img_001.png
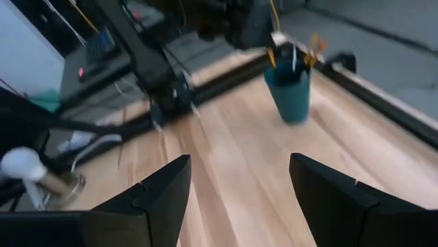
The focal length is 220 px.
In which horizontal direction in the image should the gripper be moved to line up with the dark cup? right
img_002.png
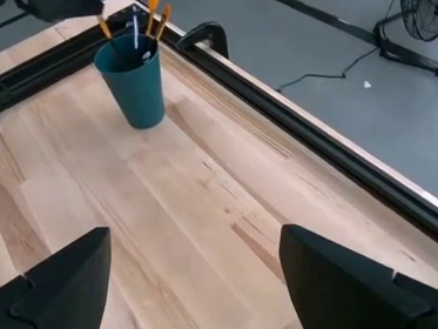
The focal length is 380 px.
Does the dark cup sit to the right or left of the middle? left
